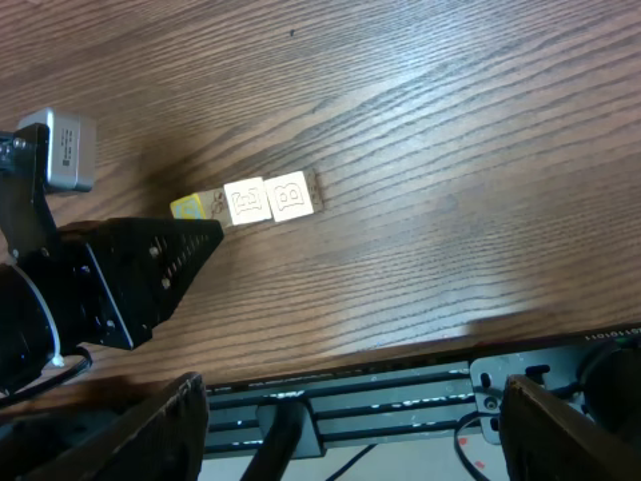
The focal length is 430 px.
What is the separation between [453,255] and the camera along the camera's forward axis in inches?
12.23

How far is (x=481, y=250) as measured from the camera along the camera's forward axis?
304 millimetres

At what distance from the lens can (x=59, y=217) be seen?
1.299 ft

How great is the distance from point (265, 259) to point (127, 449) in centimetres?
28.7

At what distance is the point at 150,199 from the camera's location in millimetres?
368

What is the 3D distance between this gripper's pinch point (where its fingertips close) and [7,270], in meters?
0.207

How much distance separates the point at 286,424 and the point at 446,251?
18.3cm

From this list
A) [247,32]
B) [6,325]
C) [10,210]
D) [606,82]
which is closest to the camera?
[6,325]

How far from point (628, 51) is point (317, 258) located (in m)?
0.250

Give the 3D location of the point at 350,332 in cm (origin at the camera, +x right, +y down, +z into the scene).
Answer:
(2.5, 7.3, 34.5)

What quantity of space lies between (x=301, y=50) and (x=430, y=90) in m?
0.097

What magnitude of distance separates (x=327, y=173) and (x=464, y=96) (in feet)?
0.358

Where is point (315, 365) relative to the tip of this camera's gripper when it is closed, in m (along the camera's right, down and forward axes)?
(-0.010, 0.069, 0.265)

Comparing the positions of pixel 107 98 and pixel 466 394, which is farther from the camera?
pixel 107 98

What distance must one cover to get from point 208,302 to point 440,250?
197 millimetres

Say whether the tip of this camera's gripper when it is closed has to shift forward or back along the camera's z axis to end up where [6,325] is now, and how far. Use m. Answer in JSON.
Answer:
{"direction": "forward", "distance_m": 0.113}

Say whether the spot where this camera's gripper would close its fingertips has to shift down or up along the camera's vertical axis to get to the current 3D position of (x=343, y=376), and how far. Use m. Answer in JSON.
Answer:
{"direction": "down", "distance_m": 0.072}

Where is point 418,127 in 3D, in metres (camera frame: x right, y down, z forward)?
(0.069, -0.079, 0.298)

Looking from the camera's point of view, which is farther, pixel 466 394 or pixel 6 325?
pixel 466 394

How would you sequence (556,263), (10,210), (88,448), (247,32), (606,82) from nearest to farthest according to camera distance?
(88,448) → (10,210) → (606,82) → (556,263) → (247,32)

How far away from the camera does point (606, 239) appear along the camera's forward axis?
280 millimetres

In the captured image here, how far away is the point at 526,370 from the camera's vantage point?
0.916 ft

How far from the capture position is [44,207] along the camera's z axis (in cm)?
23.2

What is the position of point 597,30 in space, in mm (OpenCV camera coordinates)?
(174, -132, 257)

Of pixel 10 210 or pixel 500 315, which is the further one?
pixel 500 315

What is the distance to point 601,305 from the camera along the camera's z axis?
289 millimetres

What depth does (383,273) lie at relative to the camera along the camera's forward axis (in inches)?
12.90
